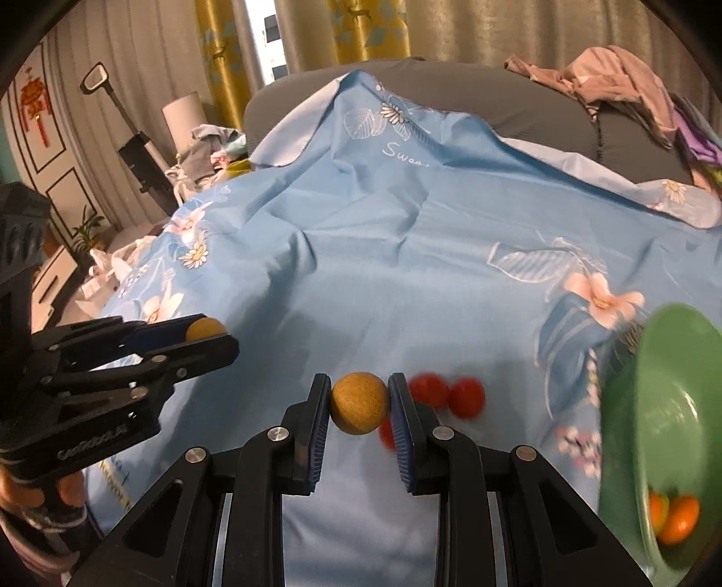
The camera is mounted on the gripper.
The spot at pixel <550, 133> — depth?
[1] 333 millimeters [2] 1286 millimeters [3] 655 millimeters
[1] 333 millimeters
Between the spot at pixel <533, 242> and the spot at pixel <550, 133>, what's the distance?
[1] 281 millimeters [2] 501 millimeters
[1] 281 millimeters
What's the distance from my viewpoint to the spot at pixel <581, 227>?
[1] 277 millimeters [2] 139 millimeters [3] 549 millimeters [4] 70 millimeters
[1] 277 millimeters
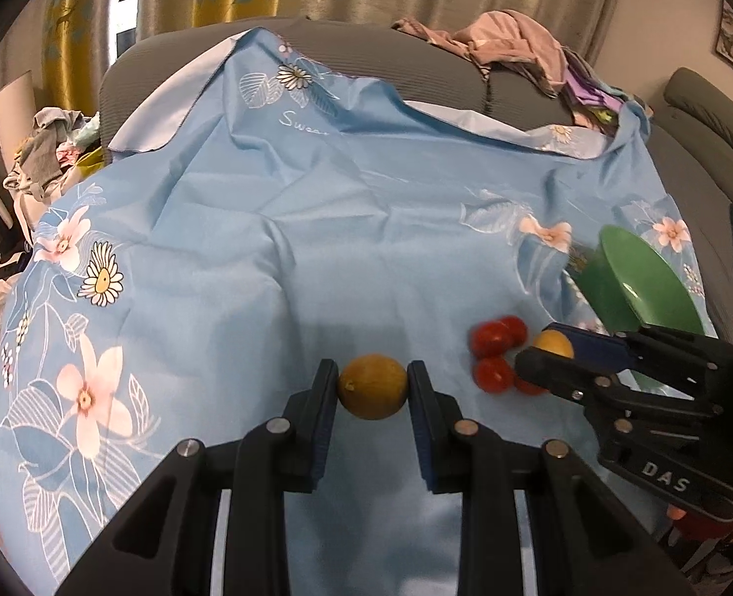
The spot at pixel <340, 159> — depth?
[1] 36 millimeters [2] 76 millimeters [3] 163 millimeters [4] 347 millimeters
[4] 347 millimeters
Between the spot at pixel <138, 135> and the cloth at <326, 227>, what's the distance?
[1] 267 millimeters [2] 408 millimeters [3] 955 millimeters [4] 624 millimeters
[2] 408 millimeters
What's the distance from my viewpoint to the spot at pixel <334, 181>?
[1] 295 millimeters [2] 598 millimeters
[1] 295 millimeters
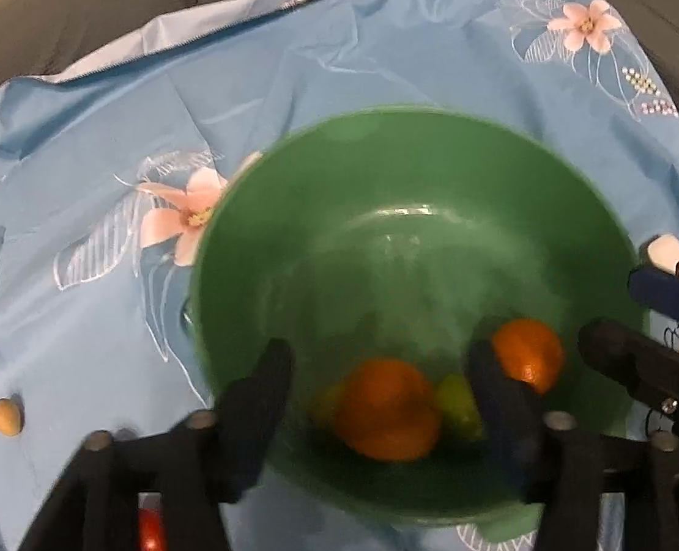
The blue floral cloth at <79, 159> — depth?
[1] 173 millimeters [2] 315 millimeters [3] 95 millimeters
[2] 315 millimeters
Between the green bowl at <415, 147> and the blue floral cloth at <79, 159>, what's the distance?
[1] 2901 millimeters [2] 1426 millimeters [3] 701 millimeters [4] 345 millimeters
[4] 345 millimeters
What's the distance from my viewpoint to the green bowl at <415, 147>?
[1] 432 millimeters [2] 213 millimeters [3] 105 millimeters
[2] 213 millimeters
